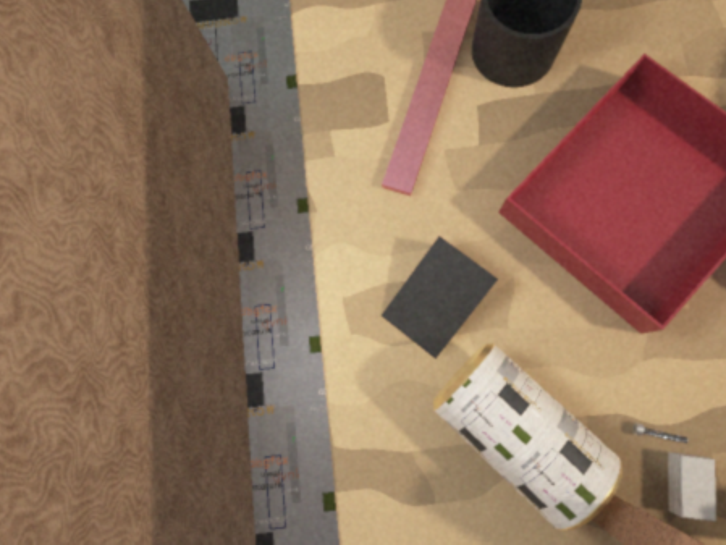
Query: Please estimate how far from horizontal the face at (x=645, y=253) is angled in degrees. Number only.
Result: 0
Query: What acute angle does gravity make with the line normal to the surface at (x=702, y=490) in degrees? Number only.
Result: 0
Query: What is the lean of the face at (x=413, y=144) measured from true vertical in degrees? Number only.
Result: 90
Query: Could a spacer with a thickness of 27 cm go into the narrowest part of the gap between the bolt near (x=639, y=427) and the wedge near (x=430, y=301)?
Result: Nope
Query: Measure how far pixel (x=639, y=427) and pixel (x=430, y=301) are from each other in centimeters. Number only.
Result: 18
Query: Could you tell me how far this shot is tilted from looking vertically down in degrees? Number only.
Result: 12
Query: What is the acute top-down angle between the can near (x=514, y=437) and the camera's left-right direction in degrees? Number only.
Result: 44
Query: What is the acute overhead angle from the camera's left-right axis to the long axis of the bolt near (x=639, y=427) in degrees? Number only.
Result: 13
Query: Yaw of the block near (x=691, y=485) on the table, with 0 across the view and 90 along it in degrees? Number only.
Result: 84
